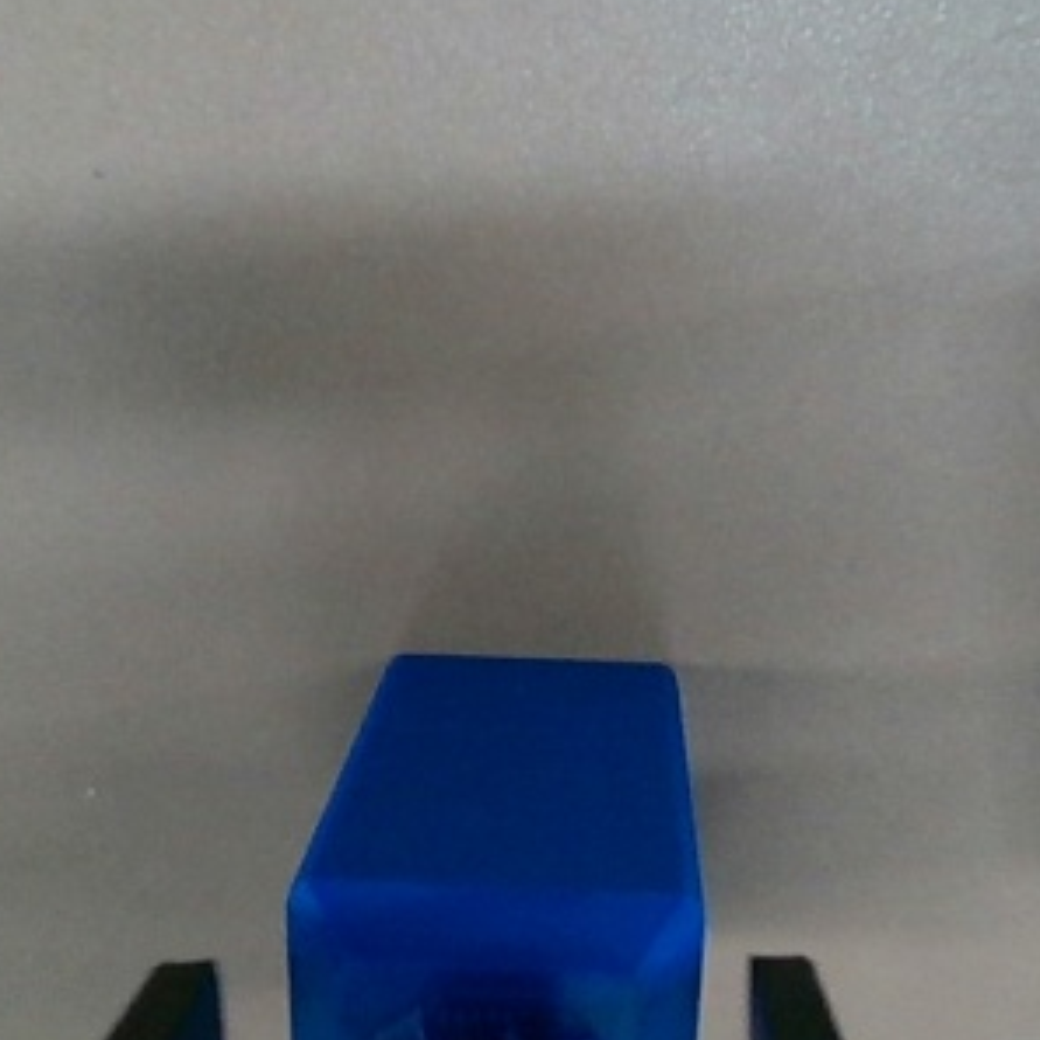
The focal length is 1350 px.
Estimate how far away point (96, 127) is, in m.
0.187
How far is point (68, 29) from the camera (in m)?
0.184
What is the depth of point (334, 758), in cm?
21.2
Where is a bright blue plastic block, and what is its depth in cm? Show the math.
Location: (498, 894)
Endpoints: (292, 966), (698, 966)
Apparent size = 698 − 292 = 406 px
True size ≈ 4.5 cm
Depth = focal length × true size ÷ apparent size = 1350 × 4.5 ÷ 406 = 15.0 cm
